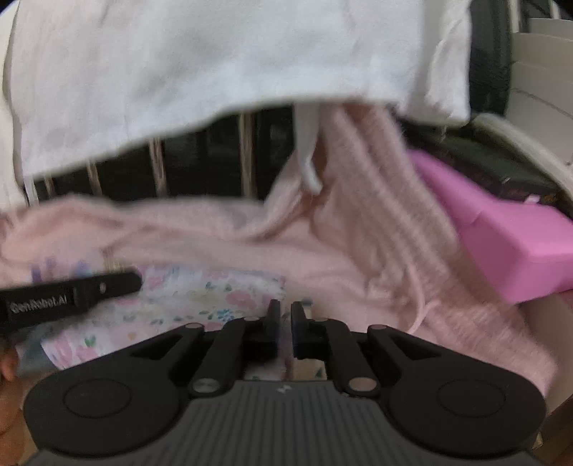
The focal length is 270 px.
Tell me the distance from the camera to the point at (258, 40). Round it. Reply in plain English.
The point at (258, 40) sits 16 cm from the camera.
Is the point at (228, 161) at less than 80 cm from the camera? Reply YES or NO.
YES.
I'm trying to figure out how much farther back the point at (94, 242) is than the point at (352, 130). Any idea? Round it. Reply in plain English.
The point at (94, 242) sits deeper in the scene than the point at (352, 130), by 10 cm.
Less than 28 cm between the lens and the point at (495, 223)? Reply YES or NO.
YES.
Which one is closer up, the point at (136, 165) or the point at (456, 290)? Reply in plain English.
From the camera's viewpoint, the closer of the point at (136, 165) and the point at (456, 290) is the point at (456, 290).
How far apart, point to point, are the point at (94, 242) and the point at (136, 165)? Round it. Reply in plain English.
Taking depth into account, the point at (94, 242) and the point at (136, 165) are 13 cm apart.
